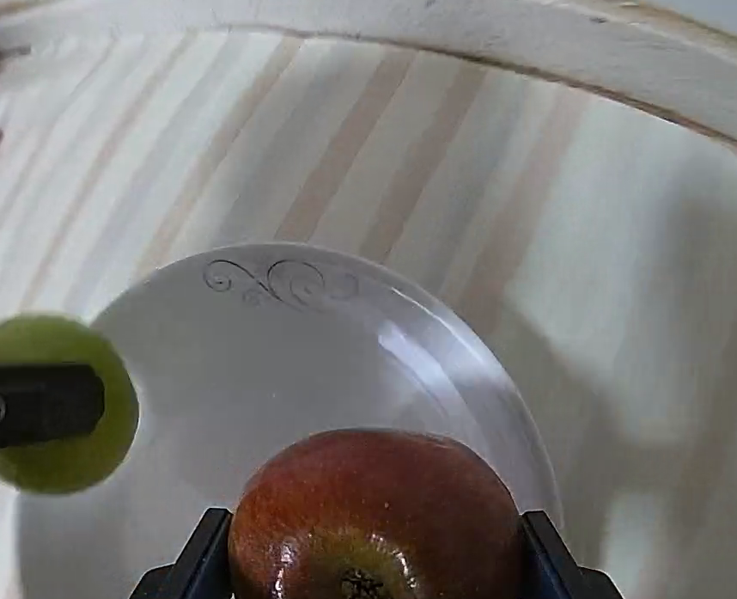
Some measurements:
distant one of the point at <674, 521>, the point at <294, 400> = point at <294, 400>
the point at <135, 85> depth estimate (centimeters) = 28.6
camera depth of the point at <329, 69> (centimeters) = 24.1
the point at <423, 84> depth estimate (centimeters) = 22.2
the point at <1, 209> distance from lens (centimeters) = 29.2
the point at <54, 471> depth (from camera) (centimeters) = 11.7
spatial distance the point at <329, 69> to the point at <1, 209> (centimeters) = 23.5
